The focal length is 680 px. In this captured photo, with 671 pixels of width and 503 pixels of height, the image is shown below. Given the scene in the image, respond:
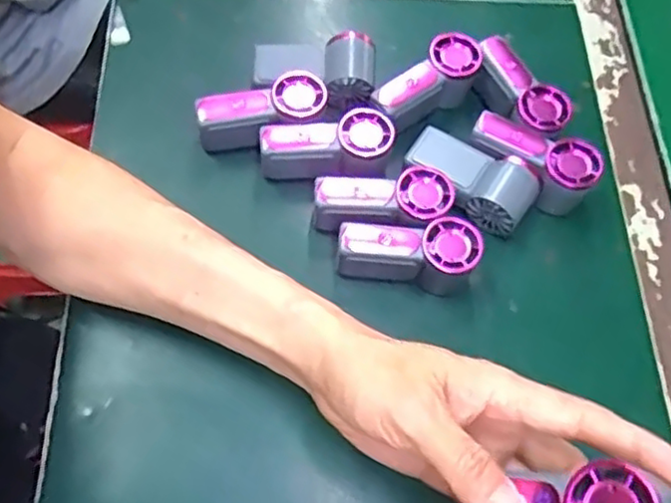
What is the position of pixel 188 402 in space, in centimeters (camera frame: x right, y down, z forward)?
(-9.4, 9.7, 43.6)

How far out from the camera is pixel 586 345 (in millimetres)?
462

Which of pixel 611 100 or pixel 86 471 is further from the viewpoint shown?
pixel 611 100

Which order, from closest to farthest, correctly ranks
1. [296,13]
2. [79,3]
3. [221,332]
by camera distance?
[221,332] → [296,13] → [79,3]

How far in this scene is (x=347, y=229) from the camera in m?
0.46

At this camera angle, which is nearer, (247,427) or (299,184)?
(247,427)

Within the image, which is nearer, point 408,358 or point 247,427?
point 408,358

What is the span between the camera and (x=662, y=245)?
519 millimetres

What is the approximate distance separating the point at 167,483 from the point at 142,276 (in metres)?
0.13

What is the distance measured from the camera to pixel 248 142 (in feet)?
1.64

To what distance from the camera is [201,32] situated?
0.56 metres

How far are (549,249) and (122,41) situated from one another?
0.37 metres

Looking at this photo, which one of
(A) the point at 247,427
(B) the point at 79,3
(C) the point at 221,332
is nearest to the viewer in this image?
(C) the point at 221,332

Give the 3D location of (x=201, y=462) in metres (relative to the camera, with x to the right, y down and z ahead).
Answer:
(-0.083, 0.132, 0.423)

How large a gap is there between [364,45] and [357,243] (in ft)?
0.55

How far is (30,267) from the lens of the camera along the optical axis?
418mm

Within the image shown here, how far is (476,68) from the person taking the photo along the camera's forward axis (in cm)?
51.2

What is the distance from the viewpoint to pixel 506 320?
476mm

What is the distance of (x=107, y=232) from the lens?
40.1 centimetres

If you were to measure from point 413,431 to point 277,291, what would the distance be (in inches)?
4.36

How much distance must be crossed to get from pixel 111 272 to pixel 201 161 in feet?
0.49

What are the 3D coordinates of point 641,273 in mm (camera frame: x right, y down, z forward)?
(221, 16, 502)

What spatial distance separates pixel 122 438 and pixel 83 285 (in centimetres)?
9.9
